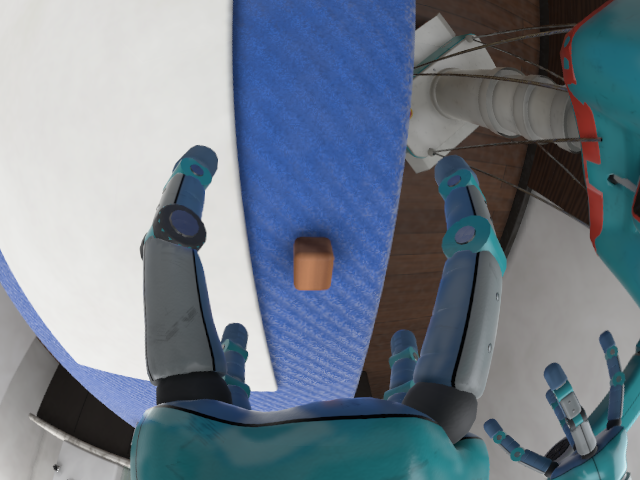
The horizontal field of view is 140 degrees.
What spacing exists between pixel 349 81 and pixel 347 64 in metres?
0.018

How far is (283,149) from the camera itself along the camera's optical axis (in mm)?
261

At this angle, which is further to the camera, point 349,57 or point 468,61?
point 468,61

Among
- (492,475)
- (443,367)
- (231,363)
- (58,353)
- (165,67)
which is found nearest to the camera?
(443,367)

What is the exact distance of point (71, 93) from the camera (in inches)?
6.73

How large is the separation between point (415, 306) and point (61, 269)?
1649mm

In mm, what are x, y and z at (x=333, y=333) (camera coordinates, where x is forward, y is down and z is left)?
(425, 158, -23)

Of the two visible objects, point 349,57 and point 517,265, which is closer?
point 349,57

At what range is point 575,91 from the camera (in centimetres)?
15.7

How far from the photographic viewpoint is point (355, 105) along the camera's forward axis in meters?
0.242

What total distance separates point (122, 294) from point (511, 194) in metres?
1.625

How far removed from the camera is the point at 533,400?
927 millimetres

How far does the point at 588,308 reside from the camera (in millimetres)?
701

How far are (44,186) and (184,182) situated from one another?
1.259 feet

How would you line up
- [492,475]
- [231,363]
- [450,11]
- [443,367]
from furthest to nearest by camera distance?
[492,475] > [450,11] > [231,363] > [443,367]

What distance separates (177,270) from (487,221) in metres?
0.075

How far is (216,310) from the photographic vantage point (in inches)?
13.99

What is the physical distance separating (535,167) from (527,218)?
301 millimetres

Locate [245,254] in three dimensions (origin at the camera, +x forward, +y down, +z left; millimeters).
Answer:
(309, 18, 90)

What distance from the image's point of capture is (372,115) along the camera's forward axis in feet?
0.815

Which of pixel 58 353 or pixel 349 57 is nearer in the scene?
pixel 349 57

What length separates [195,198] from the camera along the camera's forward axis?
72 millimetres

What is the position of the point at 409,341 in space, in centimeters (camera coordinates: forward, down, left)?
(13.8, 5.8, -5.2)
